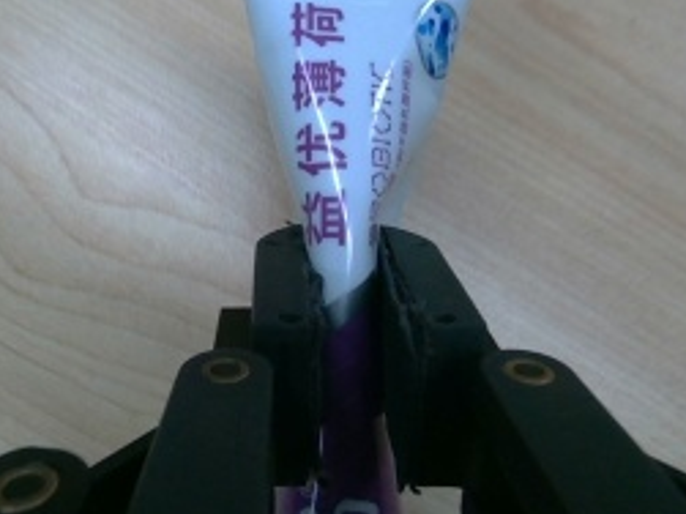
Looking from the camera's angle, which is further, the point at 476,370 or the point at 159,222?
the point at 159,222

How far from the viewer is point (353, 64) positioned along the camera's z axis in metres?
0.082

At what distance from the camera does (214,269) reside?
0.478ft

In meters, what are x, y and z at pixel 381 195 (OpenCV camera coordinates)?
(0.005, -0.009, 0.086)

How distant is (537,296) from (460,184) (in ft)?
0.111

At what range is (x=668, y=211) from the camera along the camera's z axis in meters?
0.161

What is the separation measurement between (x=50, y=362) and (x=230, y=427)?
99mm

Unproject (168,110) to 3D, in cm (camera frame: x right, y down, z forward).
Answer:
(-4.5, -3.8, 14.9)

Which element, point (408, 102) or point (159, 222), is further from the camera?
point (159, 222)

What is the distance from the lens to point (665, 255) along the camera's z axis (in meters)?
0.159

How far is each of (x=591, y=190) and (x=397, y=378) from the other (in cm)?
10.0

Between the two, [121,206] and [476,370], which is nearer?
[476,370]

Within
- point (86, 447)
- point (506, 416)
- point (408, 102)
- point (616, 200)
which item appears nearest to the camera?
point (506, 416)

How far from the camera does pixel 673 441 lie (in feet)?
0.504

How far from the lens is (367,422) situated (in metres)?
0.090

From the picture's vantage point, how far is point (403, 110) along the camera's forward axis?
0.084m

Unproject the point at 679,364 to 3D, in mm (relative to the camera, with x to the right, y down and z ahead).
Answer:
(83, 27, 156)

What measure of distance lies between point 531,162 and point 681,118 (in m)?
0.043

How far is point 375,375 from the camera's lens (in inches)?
3.58

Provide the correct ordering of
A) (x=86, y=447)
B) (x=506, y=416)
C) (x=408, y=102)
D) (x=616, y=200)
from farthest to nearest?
(x=616, y=200) → (x=86, y=447) → (x=408, y=102) → (x=506, y=416)

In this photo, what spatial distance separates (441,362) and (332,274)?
0.069 ft

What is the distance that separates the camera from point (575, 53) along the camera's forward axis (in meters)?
0.163

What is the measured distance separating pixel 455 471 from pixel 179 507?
4.2 centimetres
